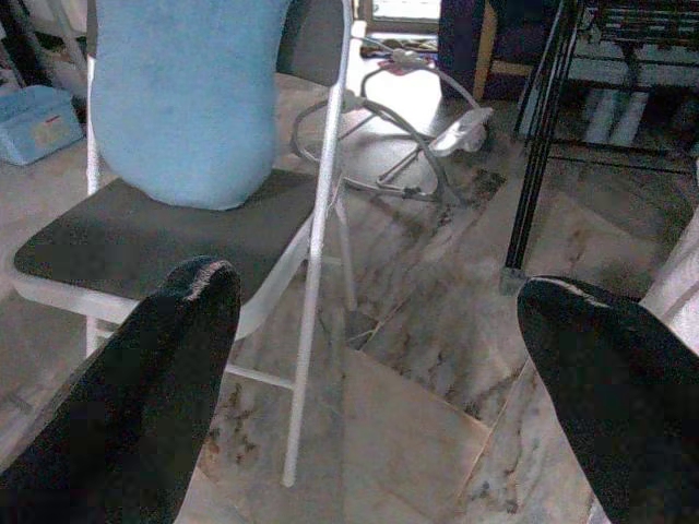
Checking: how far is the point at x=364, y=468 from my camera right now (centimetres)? 79.4
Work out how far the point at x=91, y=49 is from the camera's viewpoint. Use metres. 0.642
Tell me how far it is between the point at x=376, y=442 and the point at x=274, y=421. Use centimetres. 19.8
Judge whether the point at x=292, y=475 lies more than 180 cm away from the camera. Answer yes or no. No.
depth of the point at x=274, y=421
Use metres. 0.855
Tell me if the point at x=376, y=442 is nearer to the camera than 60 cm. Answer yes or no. No.
